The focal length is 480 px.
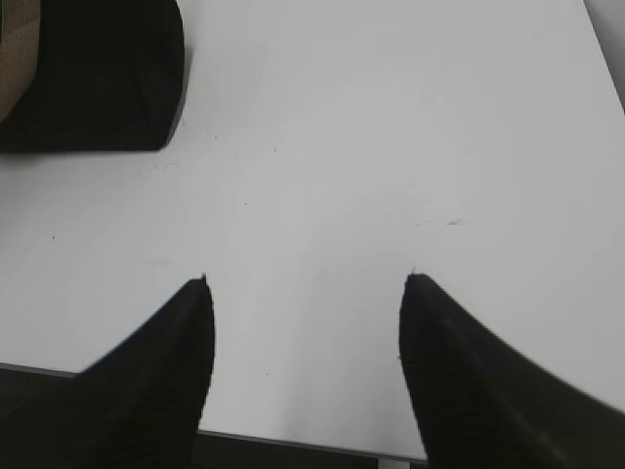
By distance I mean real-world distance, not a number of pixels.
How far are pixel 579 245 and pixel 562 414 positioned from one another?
1.194ft

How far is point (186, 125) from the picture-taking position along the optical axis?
42.8 cm

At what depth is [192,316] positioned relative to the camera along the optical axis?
9.8cm

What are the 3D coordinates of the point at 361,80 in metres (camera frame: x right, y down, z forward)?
(0.046, -0.133, 0.469)

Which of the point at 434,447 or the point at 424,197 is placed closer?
the point at 434,447

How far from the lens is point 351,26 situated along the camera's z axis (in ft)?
1.66

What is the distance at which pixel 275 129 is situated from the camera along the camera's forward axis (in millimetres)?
432

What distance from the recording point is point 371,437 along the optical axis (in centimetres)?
30.9

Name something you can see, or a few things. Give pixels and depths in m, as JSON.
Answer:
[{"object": "bag", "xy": [99, 79], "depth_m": 0.367}]

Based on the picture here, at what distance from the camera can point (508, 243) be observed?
38.3 centimetres

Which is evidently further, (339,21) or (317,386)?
(339,21)

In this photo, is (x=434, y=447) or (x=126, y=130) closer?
(x=434, y=447)

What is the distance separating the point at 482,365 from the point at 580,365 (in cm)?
30.9

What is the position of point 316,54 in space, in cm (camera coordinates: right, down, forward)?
(0.2, -16.4, 48.4)

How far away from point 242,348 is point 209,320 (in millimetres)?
232

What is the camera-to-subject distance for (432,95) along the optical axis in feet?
1.52

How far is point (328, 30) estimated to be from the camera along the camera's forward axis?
50.2cm

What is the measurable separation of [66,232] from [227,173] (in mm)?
130
